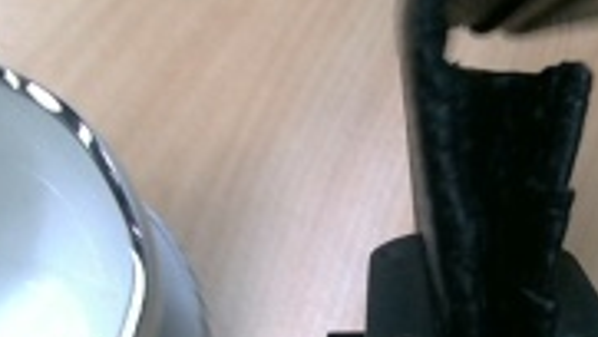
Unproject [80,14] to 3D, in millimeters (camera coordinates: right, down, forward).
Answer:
(-96, -67, 347)

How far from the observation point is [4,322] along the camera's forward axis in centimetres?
25.1

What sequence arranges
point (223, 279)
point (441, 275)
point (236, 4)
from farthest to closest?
1. point (236, 4)
2. point (223, 279)
3. point (441, 275)

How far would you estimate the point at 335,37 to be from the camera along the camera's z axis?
0.34 metres

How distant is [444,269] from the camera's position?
0.281 feet

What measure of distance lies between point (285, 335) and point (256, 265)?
0.100 feet

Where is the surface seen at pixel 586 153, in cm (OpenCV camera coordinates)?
(12.3, -0.7, 29.7)

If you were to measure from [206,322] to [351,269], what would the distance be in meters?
0.06

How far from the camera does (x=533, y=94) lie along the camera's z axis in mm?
88

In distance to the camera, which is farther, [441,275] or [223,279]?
[223,279]

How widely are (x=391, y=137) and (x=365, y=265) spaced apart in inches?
2.40

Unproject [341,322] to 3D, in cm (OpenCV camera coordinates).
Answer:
(1.6, 5.7, 26.3)

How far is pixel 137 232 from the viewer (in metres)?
0.20

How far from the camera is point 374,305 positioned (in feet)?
0.29

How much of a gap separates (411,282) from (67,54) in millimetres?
274

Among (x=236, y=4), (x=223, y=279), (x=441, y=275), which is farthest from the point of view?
(x=236, y=4)

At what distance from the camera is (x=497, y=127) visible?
0.292 feet

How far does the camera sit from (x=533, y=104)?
0.09m

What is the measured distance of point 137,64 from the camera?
0.33 m

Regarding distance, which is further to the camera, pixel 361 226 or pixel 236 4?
pixel 236 4

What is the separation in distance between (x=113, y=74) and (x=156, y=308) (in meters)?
0.15

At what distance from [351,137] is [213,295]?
8.9 centimetres
